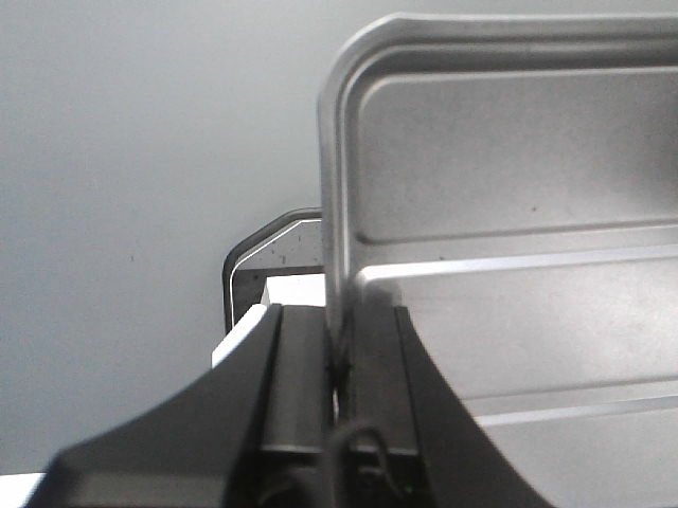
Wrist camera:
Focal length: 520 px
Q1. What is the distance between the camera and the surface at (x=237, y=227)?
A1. From where the picture was taken, the surface at (x=237, y=227) is about 102.0 cm away.

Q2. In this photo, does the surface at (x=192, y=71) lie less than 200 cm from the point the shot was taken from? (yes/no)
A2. yes

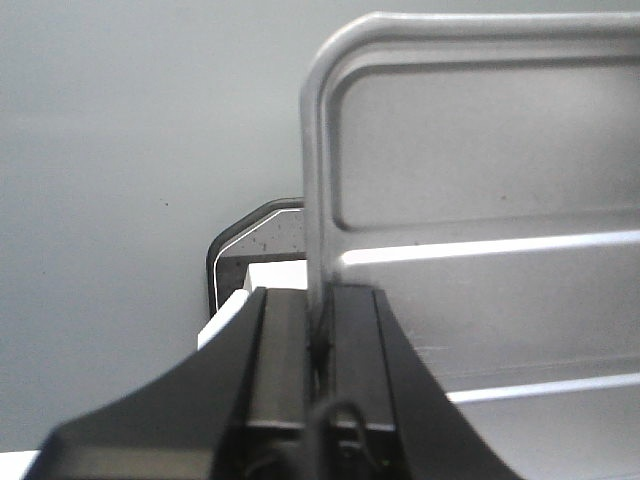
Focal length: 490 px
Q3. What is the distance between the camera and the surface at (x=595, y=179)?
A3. From where the picture was taken, the surface at (x=595, y=179) is about 13.7 cm away.

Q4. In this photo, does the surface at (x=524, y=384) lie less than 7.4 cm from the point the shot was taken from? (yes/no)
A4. no

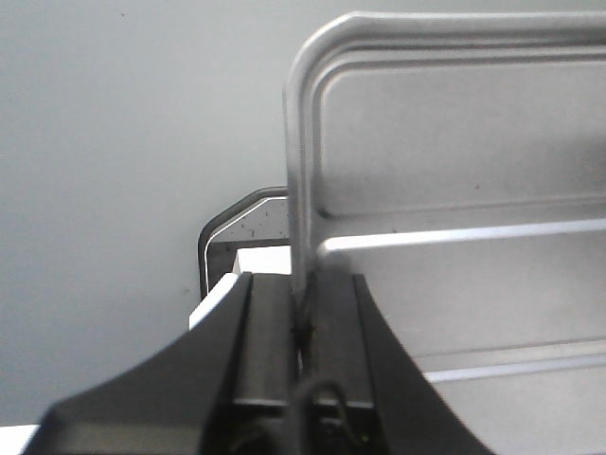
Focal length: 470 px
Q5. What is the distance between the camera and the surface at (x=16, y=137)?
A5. From where the picture was taken, the surface at (x=16, y=137) is about 92.1 cm away.

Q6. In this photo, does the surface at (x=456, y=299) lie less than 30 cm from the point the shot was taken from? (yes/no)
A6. yes

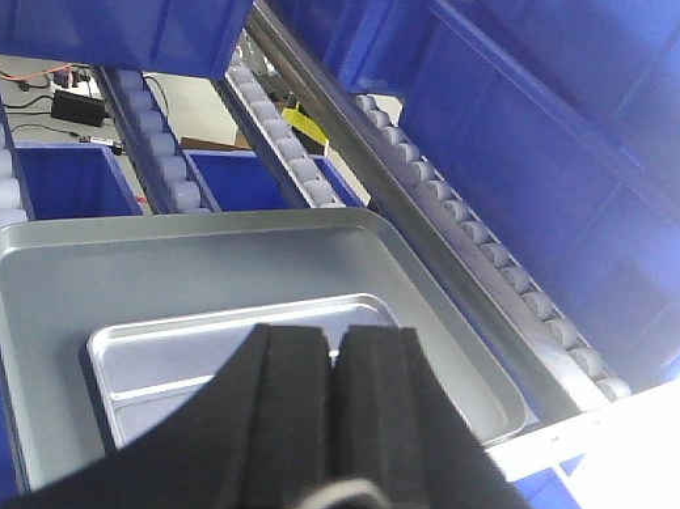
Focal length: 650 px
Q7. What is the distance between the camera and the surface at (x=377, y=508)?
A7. From where the picture was taken, the surface at (x=377, y=508) is about 7.1 cm away.

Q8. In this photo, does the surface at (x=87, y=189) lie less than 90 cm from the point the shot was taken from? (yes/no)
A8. no

